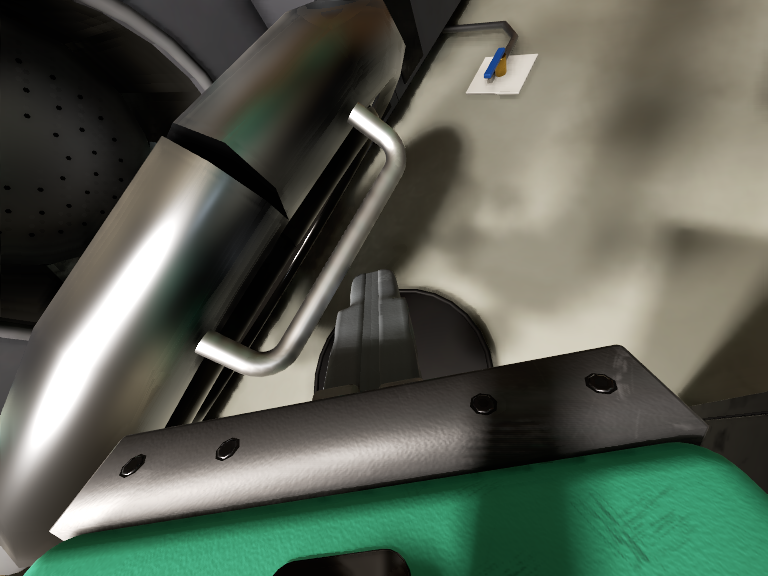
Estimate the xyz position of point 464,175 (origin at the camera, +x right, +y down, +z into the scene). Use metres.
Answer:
(0.189, -0.264, 0.726)

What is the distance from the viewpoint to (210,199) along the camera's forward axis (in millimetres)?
107

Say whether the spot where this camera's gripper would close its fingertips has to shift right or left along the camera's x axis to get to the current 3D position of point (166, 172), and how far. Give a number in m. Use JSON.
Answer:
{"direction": "left", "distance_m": 0.071}

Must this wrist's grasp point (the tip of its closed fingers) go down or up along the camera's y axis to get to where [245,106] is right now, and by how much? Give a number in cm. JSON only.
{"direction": "up", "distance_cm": 6.7}

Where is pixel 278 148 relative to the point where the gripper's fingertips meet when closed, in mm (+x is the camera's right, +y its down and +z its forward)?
(-37, -54, -34)

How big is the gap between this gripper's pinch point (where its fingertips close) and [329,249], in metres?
0.655

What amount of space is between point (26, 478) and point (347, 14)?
23.3 centimetres

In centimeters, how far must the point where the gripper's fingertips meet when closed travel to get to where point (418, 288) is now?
50.0

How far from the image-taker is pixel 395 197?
77.7 centimetres

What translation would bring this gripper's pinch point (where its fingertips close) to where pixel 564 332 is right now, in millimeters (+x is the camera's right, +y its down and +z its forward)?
(303, 73, 361)

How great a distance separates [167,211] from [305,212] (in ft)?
0.268

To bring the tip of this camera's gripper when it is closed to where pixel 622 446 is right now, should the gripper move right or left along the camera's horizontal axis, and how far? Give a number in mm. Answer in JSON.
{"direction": "right", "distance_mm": 39}

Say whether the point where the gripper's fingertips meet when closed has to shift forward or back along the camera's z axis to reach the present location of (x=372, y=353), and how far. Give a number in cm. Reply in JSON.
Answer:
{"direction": "back", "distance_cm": 5.6}

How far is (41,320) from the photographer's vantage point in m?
0.102

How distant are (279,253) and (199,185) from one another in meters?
0.068

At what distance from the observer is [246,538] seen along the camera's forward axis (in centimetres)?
4.6

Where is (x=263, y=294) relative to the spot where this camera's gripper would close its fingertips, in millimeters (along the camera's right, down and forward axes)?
(-64, 3, 22)

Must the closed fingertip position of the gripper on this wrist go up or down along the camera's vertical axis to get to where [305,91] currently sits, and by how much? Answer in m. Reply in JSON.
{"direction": "up", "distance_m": 0.081}

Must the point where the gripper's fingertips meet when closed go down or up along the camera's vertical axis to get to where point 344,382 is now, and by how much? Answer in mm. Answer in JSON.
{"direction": "down", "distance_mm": 26}

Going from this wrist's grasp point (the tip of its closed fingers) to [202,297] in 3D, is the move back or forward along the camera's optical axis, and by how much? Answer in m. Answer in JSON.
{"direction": "back", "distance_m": 0.039}
